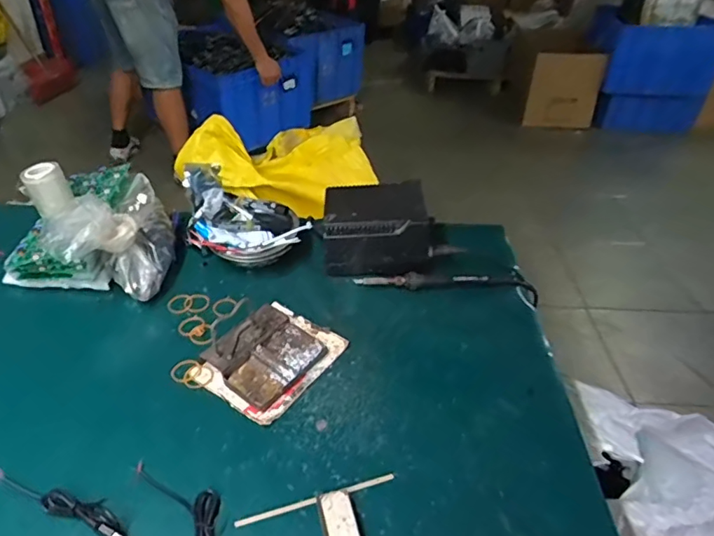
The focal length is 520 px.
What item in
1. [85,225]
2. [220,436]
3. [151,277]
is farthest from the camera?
[151,277]

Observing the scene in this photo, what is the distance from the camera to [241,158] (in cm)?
113.8

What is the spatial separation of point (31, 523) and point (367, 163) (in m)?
0.98

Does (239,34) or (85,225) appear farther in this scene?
(239,34)

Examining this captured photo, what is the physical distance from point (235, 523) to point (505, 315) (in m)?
0.42

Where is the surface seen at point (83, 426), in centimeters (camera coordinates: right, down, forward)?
(-28.0, 16.3, 52.2)

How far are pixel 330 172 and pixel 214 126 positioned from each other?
0.29 m

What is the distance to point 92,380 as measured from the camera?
0.56 metres

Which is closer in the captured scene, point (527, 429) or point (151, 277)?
point (527, 429)

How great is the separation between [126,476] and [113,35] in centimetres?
219.7

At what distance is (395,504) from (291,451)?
11.2 centimetres

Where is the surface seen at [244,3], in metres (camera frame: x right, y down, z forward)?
(-0.480, -1.131, 2.212)

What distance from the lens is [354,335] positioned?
64.6cm

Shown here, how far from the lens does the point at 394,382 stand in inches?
23.42

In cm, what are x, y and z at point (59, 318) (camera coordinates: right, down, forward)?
(-36.9, 6.3, 63.2)

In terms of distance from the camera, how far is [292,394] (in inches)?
22.38

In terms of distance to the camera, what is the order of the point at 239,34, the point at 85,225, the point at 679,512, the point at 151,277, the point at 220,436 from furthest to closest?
the point at 239,34 → the point at 679,512 → the point at 151,277 → the point at 85,225 → the point at 220,436

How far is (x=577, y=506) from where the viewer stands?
48.5cm

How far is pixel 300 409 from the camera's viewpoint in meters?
0.56

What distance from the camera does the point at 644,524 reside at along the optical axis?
0.72 m

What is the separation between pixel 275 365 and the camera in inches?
23.41

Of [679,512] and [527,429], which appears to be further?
[679,512]

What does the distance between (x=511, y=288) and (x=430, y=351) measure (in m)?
0.17
